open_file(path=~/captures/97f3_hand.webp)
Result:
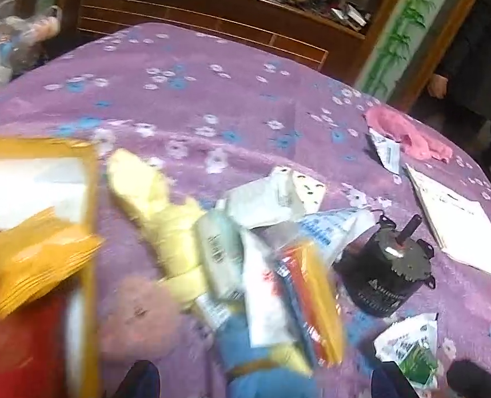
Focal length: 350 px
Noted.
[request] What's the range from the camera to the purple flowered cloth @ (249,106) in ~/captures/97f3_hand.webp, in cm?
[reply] About 50.8 centimetres.
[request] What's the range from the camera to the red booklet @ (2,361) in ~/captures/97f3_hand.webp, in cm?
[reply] About 13.3 centimetres.
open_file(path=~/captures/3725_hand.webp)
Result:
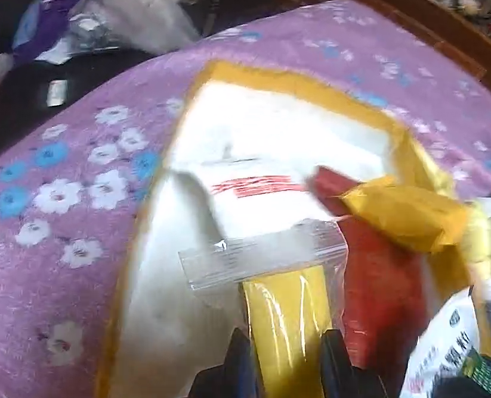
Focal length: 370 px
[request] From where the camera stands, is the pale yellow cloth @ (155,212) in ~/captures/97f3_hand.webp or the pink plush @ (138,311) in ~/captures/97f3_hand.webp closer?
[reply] The pink plush.
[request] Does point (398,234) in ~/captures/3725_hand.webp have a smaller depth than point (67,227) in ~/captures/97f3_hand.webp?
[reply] No.
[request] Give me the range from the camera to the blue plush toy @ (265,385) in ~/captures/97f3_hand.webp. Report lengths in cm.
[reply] About 17.2 centimetres.
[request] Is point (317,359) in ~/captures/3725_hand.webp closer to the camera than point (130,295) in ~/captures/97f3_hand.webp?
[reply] Yes.
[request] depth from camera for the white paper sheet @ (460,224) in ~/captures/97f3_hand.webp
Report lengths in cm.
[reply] About 45.4 centimetres.
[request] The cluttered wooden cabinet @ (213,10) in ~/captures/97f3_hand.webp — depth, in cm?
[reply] About 114.5 centimetres.
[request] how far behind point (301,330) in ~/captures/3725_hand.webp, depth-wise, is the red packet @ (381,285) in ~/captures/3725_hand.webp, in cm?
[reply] About 7.9 centimetres.
